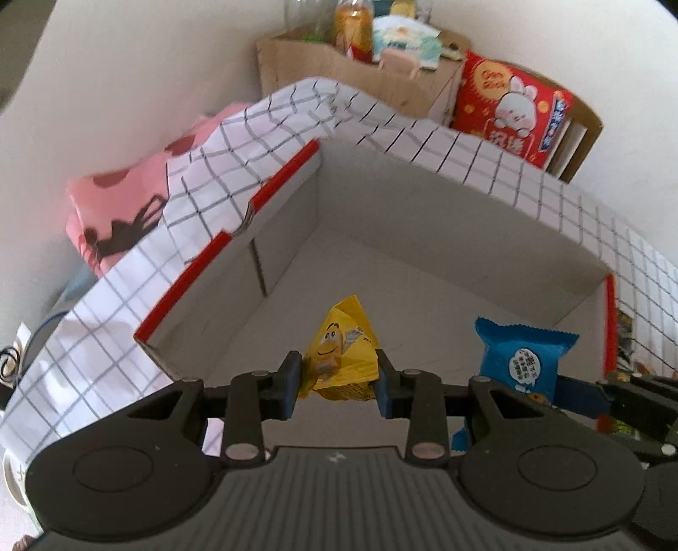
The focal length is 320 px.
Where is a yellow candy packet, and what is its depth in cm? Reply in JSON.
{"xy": [340, 360], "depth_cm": 12.9}
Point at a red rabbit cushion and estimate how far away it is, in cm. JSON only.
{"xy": [507, 108], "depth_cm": 70.5}
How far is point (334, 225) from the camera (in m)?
0.316
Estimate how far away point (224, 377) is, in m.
0.244
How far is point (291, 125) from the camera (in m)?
0.379
